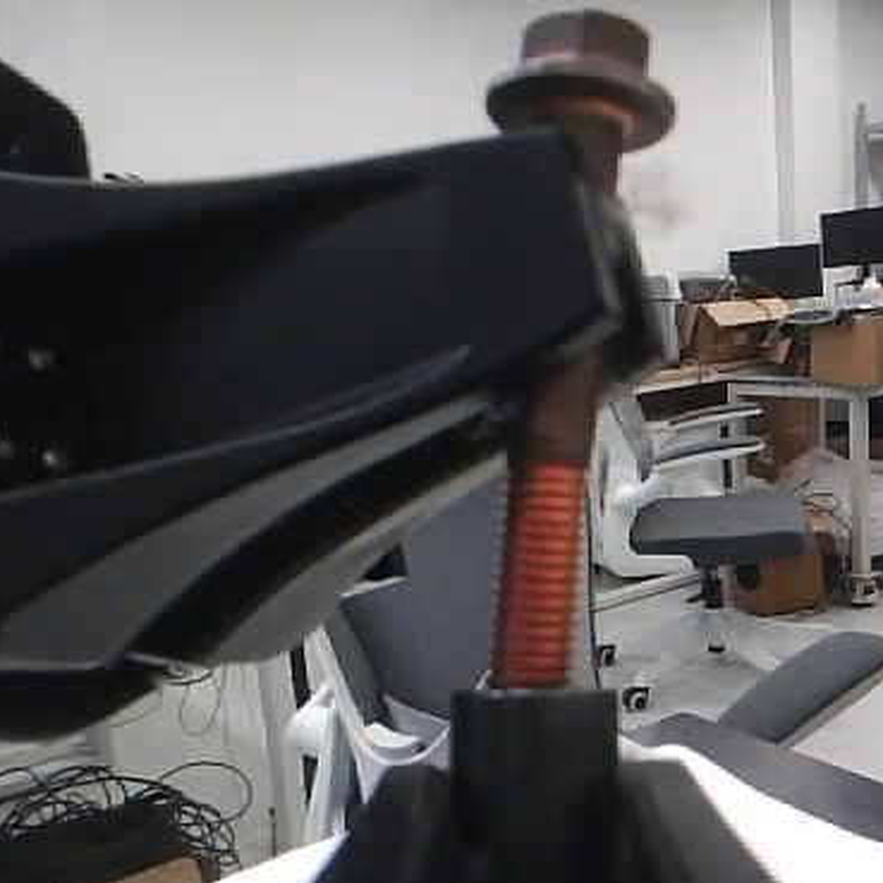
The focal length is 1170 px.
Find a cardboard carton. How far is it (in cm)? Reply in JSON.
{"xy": [857, 352], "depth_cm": 331.0}
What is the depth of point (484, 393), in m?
0.117
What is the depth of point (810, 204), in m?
6.026
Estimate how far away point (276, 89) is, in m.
4.617
